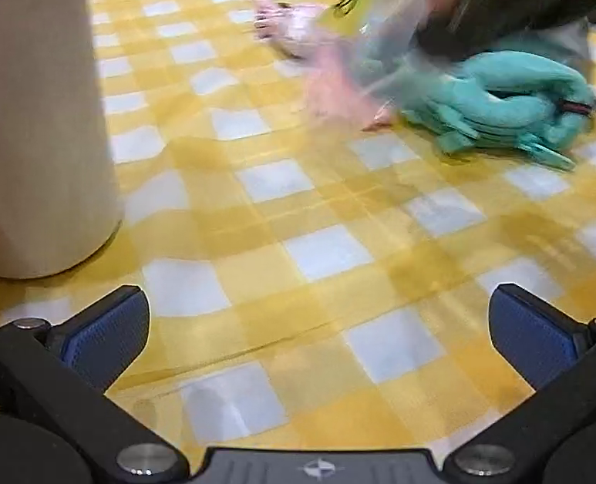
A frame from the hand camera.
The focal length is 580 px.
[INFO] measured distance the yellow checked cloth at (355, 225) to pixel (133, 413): 125mm
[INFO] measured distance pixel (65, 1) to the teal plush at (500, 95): 232mm
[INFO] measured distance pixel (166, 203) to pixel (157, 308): 61mm
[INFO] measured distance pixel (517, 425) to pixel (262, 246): 179mm
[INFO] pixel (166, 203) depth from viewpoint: 255mm
